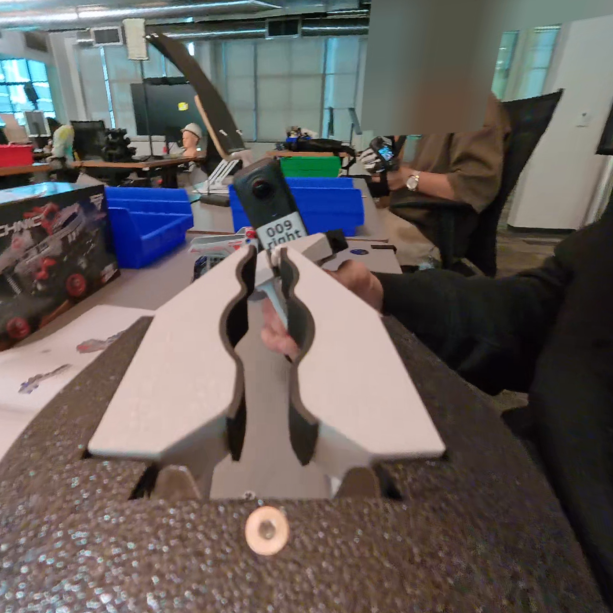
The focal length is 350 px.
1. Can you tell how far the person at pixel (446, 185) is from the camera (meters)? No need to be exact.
1.11 m
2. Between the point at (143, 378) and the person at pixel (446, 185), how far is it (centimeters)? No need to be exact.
119 cm
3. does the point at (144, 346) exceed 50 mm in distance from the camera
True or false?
True
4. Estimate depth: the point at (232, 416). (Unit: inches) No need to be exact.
3 in
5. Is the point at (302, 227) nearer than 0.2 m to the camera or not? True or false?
False
